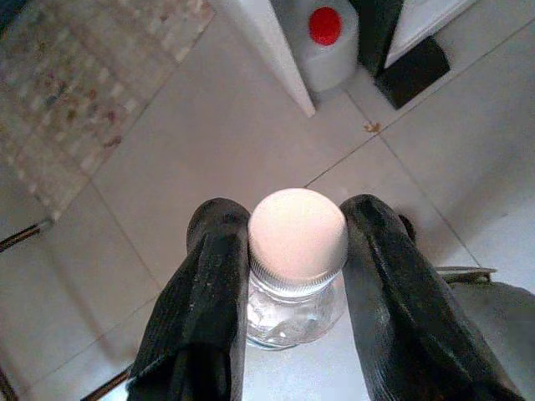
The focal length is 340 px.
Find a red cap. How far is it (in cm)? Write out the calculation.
Pixel: (323, 21)
Endpoints: (308, 26), (340, 26)
Size in the image = 340 - 308 = 32 px
Real size: about 3.9 cm
Distance from the camera = focal length * real size / size in the image = 340 * 3.9 / 32 = 41.4 cm
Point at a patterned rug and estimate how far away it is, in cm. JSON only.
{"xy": [84, 64], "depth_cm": 79.3}
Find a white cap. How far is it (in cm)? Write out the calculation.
Pixel: (298, 229)
Endpoints: (298, 189), (298, 295)
Size in the image = 295 - 189 = 106 px
Real size: about 2.8 cm
Distance from the camera = focal length * real size / size in the image = 340 * 2.8 / 106 = 9.0 cm
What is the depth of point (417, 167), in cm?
60.8
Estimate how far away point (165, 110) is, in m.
0.741
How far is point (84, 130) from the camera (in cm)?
79.5
